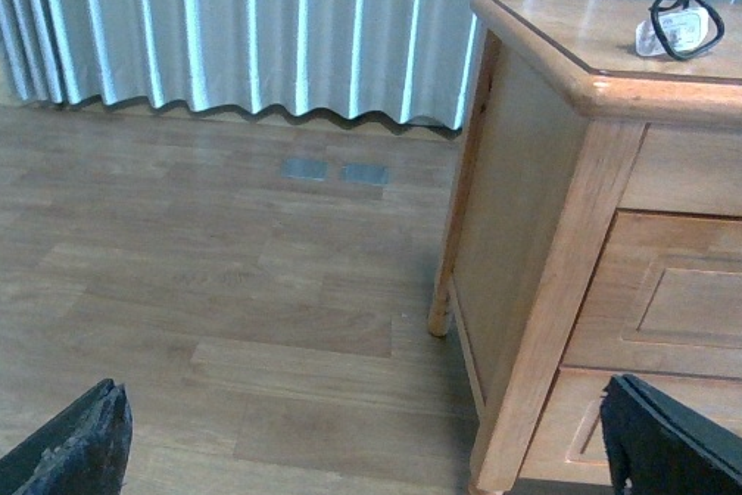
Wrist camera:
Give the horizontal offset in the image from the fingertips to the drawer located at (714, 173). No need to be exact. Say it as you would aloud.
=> Right by two hundred seventy-four millimetres
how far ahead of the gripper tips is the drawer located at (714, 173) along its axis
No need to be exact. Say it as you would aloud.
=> Three hundred seven millimetres
